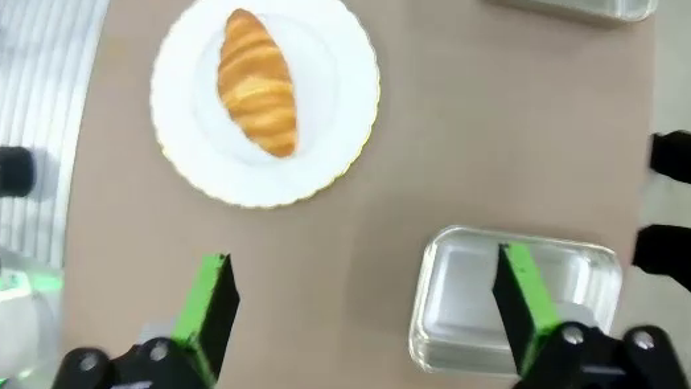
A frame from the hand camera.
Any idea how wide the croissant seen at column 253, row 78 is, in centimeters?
6.7
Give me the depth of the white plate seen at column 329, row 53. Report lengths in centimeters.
45.0
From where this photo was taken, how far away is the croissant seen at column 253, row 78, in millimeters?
410
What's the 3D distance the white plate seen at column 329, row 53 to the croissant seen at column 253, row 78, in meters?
0.082
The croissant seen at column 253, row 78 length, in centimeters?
13.3
